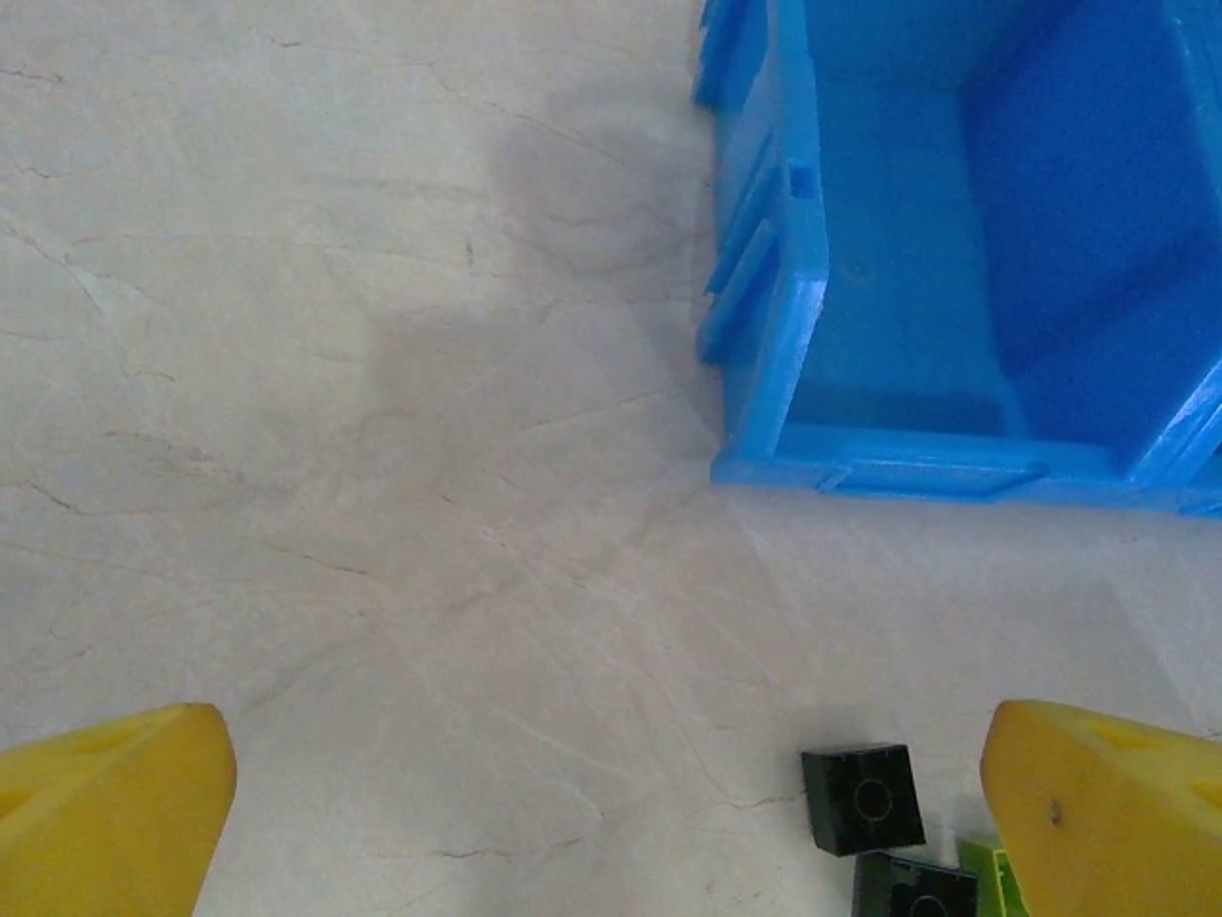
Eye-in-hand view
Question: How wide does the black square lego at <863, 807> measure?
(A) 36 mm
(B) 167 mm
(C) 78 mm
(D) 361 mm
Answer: (A)

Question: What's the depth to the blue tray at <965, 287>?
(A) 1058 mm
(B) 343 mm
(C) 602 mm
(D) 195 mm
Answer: (B)

